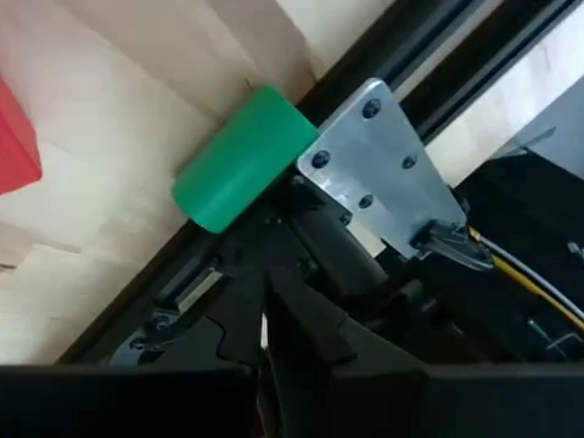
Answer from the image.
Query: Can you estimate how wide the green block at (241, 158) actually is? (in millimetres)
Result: My estimate is 32 mm.
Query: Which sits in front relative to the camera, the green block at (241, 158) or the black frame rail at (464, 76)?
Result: The green block is closer to the camera.
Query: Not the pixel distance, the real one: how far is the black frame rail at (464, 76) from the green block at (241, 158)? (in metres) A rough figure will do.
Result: The distance is about 0.13 m.
